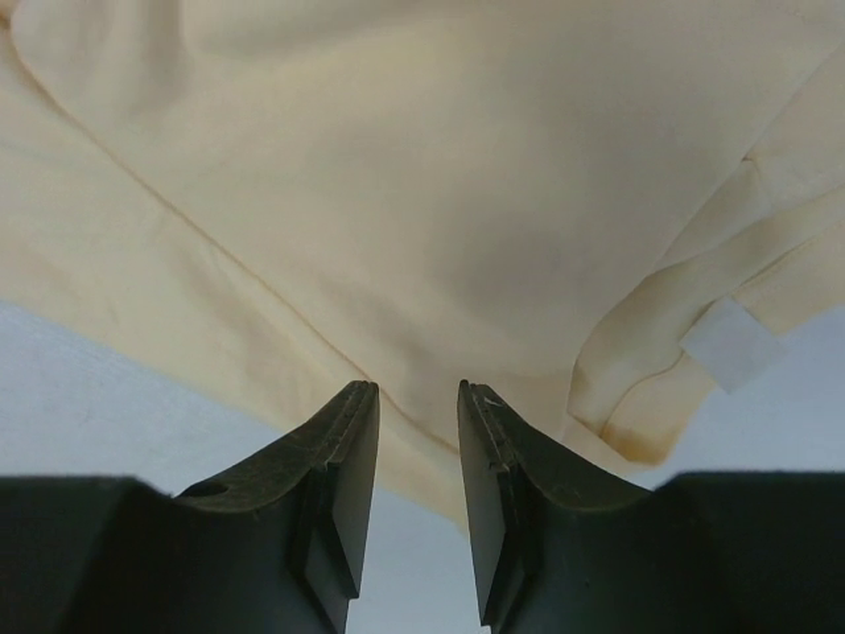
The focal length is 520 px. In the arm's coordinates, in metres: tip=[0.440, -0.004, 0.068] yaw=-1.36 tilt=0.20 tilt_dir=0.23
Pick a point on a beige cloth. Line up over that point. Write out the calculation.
Beige cloth: at (283, 201)
Where the gripper would land: (412, 281)
Offset right in the image ≈ -0.044 m
Offset up in the image ≈ 0.028 m
Image right, in the arm's axes = (cos(yaw), sin(yaw)) = (cos(-1.36), sin(-1.36)) = (0.209, -0.978)
Image up, in the arm's axes = (-sin(yaw), cos(yaw)) = (0.978, 0.209)
Move = offset right × image right + offset up × image up = -0.044 × (0.209, -0.978) + 0.028 × (0.978, 0.209) = (0.018, 0.049) m
Goal = tip + move = (0.440, -0.004) + (0.018, 0.049) = (0.458, 0.045) m
Distance to move = √(0.018² + 0.049²) = 0.052 m
Lined up before moving (within 0.02 m)? 0.052 ≥ 0.02, so no
